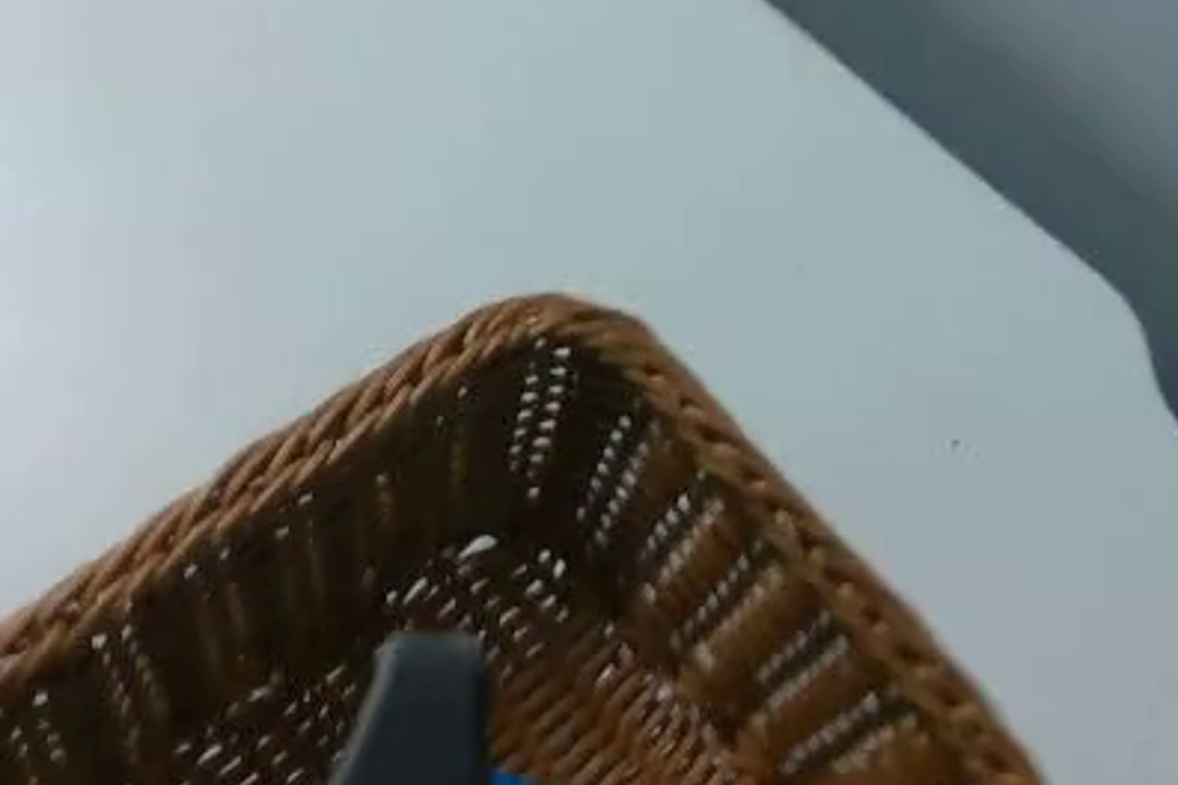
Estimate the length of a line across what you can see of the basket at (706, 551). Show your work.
Actual size ≈ 22.3 cm
Opposite edges: (10, 616), (917, 616)
Apparent size = 917 - 10 = 907 px
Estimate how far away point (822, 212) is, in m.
0.67
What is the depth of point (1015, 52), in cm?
70.4
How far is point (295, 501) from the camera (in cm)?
47.0
